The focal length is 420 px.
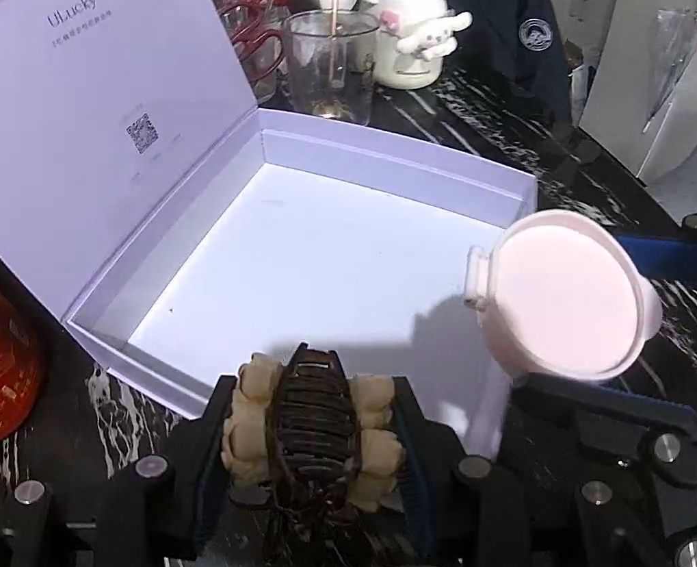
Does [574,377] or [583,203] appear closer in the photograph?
[574,377]

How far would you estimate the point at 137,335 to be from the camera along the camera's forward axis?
0.817 feet

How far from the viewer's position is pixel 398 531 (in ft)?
0.62

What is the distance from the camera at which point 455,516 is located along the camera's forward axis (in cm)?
6.7

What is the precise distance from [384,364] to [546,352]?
144 mm

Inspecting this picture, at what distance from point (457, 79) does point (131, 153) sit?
416 millimetres

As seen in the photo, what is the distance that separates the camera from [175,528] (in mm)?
61

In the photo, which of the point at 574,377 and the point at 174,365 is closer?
the point at 574,377

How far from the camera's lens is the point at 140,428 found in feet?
0.71

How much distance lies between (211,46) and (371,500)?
29.3 centimetres

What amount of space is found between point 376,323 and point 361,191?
0.12 meters

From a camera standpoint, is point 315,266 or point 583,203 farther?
point 583,203

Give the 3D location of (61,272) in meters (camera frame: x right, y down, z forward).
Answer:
(-0.151, -0.005, 0.185)

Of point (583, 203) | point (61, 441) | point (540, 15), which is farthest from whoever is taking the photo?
point (540, 15)

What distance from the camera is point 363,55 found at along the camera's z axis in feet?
1.03

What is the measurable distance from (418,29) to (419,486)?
0.42 m

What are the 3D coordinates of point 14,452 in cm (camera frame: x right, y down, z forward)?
(-21.5, 11.4, 19.3)

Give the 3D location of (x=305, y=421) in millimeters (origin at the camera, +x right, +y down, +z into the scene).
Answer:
(-10, 32, 93)

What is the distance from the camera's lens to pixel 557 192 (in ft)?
1.15

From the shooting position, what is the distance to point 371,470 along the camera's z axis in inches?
3.44

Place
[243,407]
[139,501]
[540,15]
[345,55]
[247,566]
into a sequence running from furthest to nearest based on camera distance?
[540,15] > [345,55] > [247,566] > [243,407] > [139,501]

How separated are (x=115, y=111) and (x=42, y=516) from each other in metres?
0.22

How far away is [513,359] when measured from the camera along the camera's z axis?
4.39 inches
